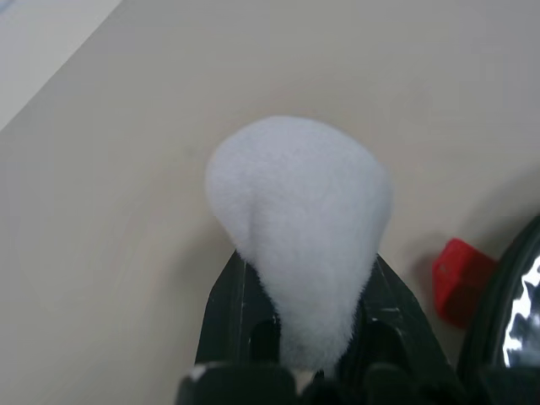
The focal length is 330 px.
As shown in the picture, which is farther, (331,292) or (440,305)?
(440,305)

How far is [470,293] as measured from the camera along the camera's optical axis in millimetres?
104

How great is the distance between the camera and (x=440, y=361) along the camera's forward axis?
5.8cm

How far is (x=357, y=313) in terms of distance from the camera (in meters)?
0.062

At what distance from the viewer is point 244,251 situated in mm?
69

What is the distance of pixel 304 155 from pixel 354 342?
3.8 cm

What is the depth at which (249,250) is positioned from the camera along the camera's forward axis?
0.068 m

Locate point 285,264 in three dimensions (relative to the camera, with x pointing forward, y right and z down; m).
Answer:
(0.063, 0.003, 0.012)

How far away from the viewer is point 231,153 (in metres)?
0.078

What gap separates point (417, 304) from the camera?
0.210 ft

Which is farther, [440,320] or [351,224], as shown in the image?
[440,320]

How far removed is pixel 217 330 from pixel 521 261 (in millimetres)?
91

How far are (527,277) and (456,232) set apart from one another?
0.102ft

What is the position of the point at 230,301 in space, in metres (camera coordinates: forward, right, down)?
(0.061, -0.007, 0.018)

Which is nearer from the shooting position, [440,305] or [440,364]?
[440,364]

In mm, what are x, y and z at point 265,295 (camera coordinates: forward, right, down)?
(61, -1, 17)

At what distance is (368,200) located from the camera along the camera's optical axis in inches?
2.72

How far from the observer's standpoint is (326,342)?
0.062 m

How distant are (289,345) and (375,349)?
16mm

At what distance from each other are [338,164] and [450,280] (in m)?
0.066

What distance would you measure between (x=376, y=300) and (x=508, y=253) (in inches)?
2.55
